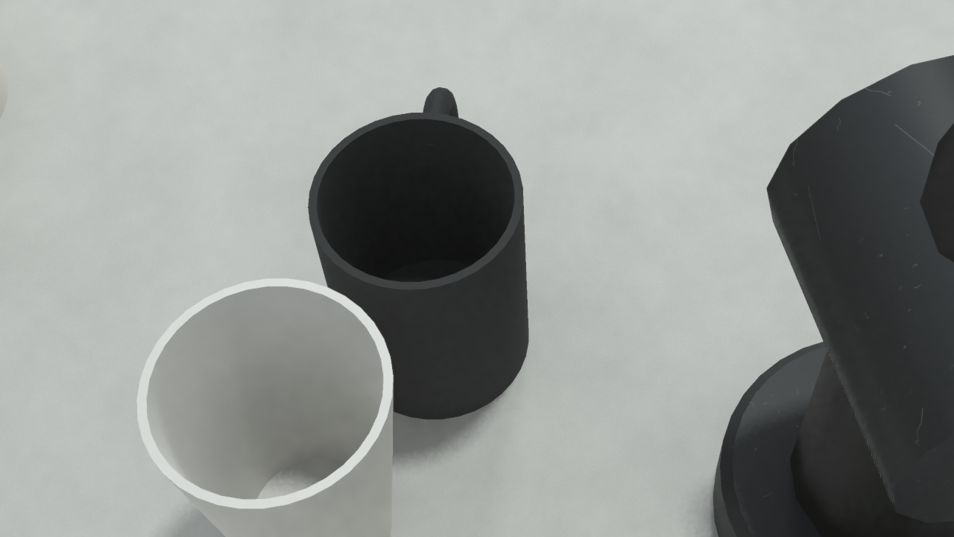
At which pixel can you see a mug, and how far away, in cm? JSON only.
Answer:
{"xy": [424, 230], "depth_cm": 55.6}

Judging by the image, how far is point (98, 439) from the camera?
544 millimetres

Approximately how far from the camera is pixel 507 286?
19.18 inches

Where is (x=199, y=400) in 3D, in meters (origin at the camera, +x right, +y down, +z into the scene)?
(-0.094, 0.044, 0.465)

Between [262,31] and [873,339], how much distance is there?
1.274 ft

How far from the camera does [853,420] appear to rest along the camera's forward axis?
40.7cm

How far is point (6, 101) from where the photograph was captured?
639 mm

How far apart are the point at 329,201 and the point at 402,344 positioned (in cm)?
5.8

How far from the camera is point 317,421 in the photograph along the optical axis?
1.672 feet

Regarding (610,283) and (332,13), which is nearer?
(610,283)

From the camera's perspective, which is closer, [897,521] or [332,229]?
[897,521]

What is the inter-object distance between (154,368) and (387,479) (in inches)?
3.40

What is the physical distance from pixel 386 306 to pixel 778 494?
0.152 m

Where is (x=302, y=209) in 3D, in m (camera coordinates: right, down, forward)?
(-0.076, -0.025, 0.598)

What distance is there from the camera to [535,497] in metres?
0.522

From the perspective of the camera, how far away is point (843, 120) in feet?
1.208

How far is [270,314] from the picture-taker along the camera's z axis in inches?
18.02

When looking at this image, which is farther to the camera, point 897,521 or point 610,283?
point 610,283
